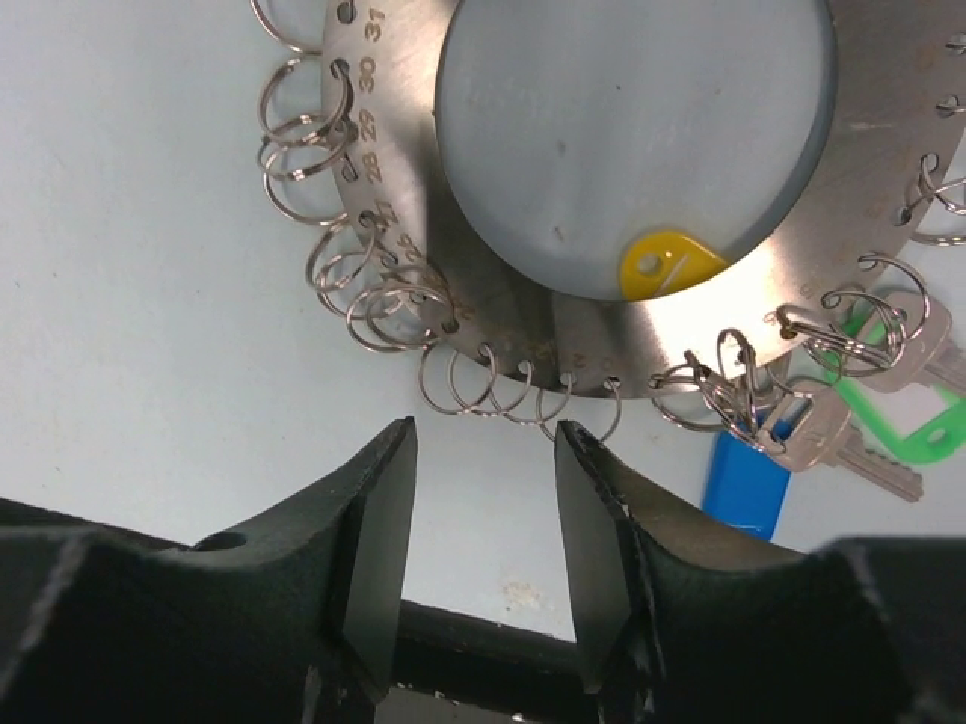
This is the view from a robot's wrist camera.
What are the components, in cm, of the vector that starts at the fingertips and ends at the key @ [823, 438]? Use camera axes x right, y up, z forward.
[9.5, -0.4, 1.6]
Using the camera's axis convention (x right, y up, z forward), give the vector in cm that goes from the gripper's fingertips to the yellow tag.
[4.6, 4.3, 0.0]
